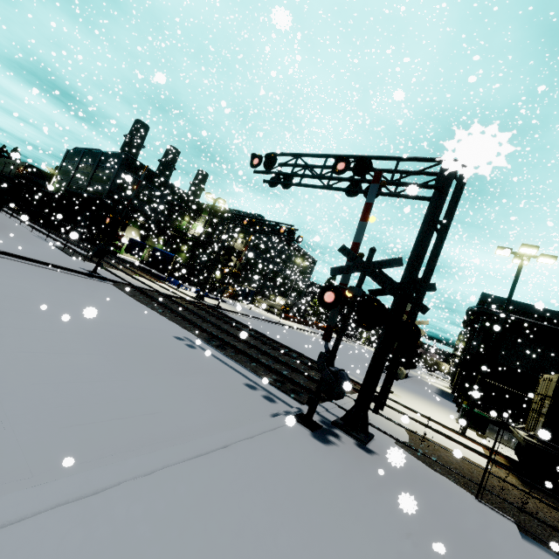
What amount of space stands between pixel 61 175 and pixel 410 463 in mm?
71174

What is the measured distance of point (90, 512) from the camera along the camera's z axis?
2938 millimetres

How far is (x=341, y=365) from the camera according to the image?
22.5 metres

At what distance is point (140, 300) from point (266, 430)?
497 inches

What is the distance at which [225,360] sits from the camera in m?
11.3

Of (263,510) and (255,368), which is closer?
(263,510)

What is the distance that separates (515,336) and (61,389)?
32427mm

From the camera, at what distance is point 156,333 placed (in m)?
11.2

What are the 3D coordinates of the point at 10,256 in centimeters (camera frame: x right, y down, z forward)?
(-1327, -114, 1380)

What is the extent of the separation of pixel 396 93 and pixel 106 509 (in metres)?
5.35

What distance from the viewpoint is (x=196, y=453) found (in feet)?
14.7

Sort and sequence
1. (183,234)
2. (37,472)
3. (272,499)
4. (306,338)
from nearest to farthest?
(37,472), (272,499), (306,338), (183,234)

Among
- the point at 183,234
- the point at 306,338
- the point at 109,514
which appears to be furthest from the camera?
the point at 183,234

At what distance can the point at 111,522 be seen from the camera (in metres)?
2.90

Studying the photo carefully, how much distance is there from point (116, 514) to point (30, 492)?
887 mm

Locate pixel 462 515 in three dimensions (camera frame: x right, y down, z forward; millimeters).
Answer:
(3903, 5039, 5961)

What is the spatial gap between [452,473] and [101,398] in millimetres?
9303

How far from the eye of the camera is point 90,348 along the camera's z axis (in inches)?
292

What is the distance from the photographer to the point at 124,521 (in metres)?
2.97

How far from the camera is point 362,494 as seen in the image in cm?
524

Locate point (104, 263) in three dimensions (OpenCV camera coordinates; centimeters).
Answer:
(-1545, -143, 2466)

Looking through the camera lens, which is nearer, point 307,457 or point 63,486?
point 63,486

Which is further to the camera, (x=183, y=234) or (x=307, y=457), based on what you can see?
(x=183, y=234)
